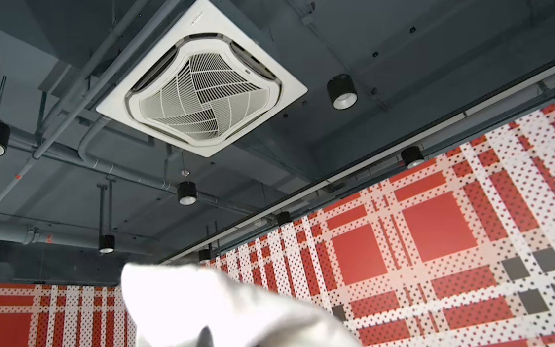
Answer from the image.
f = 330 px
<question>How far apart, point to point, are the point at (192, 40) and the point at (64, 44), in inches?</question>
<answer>35.6 inches</answer>
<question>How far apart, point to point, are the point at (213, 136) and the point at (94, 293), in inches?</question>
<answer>65.3 inches</answer>
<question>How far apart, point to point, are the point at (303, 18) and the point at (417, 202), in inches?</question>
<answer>97.7 inches</answer>
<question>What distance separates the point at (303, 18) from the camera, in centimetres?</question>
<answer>266.9 centimetres</answer>
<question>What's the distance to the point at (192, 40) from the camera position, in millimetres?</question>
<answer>1582 millimetres</answer>
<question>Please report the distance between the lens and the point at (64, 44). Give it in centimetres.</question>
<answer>182.0 centimetres</answer>
